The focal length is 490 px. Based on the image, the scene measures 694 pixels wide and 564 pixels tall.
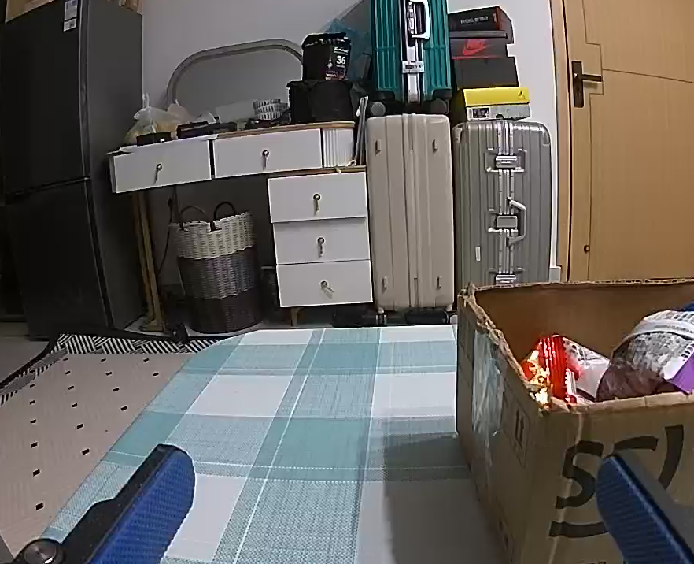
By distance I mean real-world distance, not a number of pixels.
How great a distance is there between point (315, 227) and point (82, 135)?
98.9cm

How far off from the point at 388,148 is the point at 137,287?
3.908 ft

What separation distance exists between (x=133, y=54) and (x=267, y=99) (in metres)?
0.699

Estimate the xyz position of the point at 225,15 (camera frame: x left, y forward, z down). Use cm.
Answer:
(57.2, 191.2, -120.5)

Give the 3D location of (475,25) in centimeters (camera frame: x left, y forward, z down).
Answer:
(-47.1, 163.8, -99.8)

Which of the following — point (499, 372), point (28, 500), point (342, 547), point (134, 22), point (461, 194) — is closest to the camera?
point (499, 372)

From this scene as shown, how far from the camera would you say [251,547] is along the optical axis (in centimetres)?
22.5

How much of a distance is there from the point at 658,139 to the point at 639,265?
64.1 cm

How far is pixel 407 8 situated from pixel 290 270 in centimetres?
103.5

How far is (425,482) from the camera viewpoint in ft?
0.891

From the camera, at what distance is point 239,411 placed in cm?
37.1

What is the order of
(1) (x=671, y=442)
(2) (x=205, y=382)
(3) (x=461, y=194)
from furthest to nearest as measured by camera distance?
(3) (x=461, y=194), (2) (x=205, y=382), (1) (x=671, y=442)

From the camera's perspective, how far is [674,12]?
5.732 ft

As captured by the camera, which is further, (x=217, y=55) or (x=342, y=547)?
(x=217, y=55)

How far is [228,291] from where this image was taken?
1793 millimetres

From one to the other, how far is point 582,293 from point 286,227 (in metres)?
1.483

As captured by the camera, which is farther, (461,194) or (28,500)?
(461,194)

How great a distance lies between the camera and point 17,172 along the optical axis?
168.8 centimetres

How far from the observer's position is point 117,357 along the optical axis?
5.397ft

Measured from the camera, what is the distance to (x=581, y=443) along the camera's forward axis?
0.144 m

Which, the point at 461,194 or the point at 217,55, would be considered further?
the point at 217,55

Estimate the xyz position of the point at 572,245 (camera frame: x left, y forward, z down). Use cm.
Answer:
(-105.4, 210.3, -18.4)

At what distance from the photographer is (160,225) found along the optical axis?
78.25 inches
